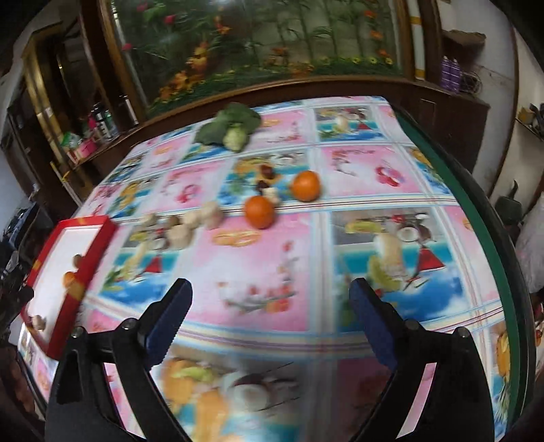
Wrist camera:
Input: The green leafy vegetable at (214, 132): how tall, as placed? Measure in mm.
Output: 50 millimeters.
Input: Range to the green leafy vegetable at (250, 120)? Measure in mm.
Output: 359 millimeters.
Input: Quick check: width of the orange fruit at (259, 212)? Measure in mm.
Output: 29 millimeters.
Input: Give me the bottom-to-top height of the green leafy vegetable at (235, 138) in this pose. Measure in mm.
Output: 37 millimeters.
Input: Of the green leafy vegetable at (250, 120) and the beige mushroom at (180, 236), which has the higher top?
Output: The green leafy vegetable.
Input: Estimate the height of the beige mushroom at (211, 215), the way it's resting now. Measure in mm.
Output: 26 millimeters.
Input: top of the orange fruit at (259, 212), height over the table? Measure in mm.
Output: 30 millimeters.
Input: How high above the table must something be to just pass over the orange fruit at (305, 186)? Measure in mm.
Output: 30 millimeters.
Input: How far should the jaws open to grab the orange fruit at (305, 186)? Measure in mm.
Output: 32 millimeters.
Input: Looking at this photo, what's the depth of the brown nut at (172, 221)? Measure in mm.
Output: 233 millimeters.
